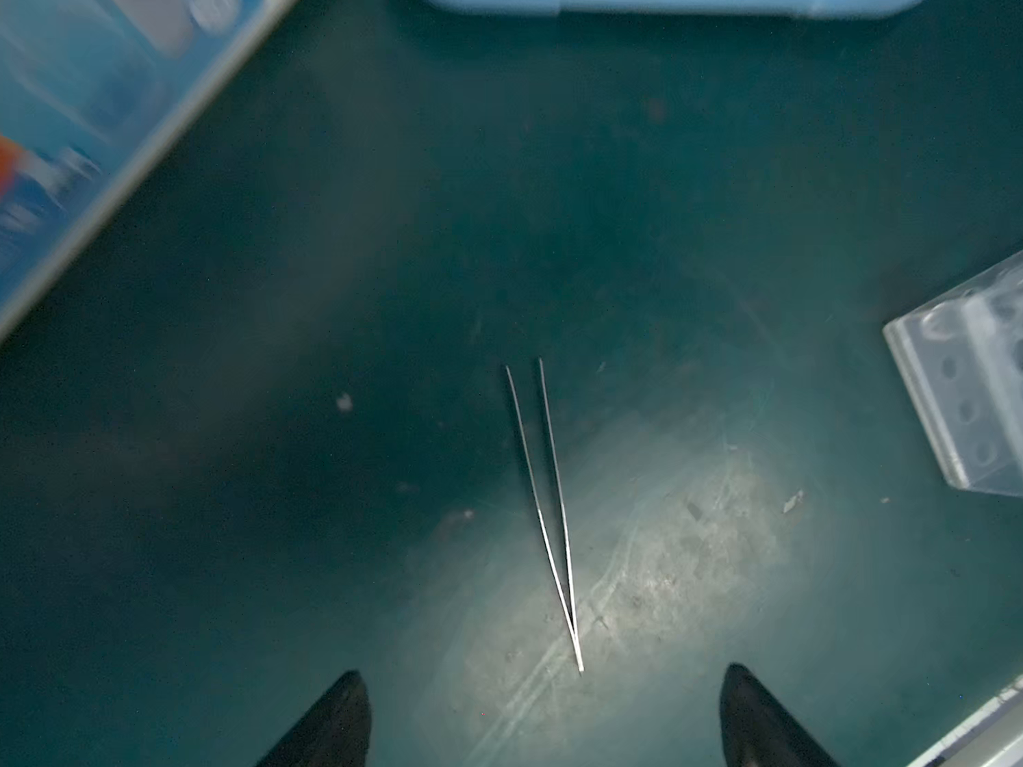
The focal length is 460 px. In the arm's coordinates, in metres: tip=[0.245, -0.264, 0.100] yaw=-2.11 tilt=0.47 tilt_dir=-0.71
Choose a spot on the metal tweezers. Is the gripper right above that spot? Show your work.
Metal tweezers: pixel (566, 606)
Going straight down, the gripper lands at: (515, 562)
Gap right in the picture: about 0.021 m
Gap up in the picture: about -0.017 m
Picture right, in the arm's axes = (cos(yaw), sin(yaw)) = (cos(-2.11), sin(-2.11)) = (-0.513, -0.858)
Picture up, in the arm's axes = (-sin(yaw), cos(yaw)) = (0.858, -0.513)
Move = gap right * picture right + gap up * picture up = 0.021 * (-0.513, -0.858) + (-0.017) * (0.858, -0.513) = (-0.025, -0.009) m
Goal = tip + move = (0.245, -0.264) + (-0.025, -0.009) = (0.220, -0.273) m
Length of the move = sqrt((-0.025)^2 + (-0.009)^2) = 0.027 m
Lined up (within 0.02 m)? 0.027 >= 0.02, so no
